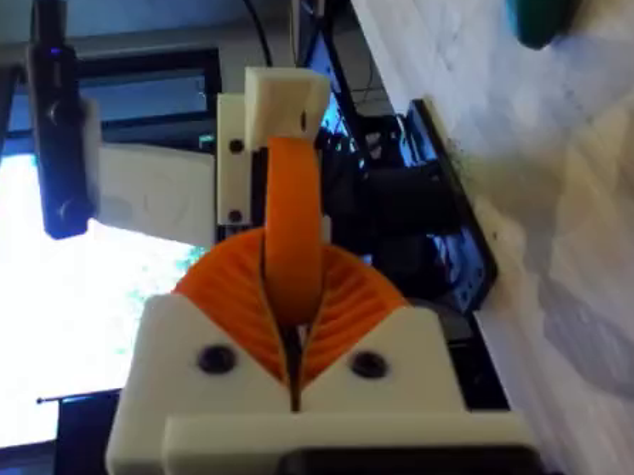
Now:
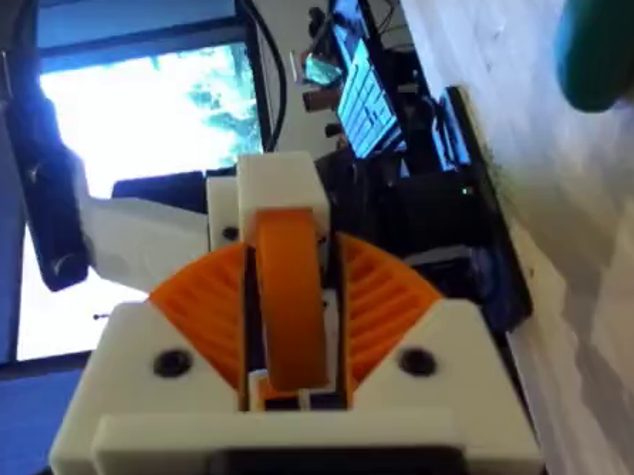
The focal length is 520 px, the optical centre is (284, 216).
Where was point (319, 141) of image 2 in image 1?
hidden
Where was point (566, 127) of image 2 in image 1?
[520, 89]
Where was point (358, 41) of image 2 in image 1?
[329, 98]
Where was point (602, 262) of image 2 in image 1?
[556, 191]
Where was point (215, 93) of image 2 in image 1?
hidden
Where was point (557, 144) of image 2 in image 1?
[512, 105]
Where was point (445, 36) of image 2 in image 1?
[410, 60]
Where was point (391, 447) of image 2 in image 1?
on the gripper
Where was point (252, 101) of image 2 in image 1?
hidden
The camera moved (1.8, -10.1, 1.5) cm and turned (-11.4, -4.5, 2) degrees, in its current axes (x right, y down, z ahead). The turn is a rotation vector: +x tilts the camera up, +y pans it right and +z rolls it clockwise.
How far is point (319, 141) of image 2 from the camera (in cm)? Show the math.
Same point in image 1: hidden, so can't triangulate
Estimated depth ≈ 263.1 cm
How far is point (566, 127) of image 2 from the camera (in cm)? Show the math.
Same point in image 1: (520, 89)
Lens distortion: small
Without the rotation = (520, 89) rotated by (11.4, 4.5, -2) degrees = (585, -46)
Parallax in y = -46 - 127 = -173 px
Pixels from centre = -46 - 216 = -262 px
Depth = (focal length * move down - pixels from centre * move ahead) / parallax = (520 * (-10.1) - (-262) * 1.5) / (-173) = (-5252 - (-393)) / (-173) = -4859 / (-173) = 28.1 cm
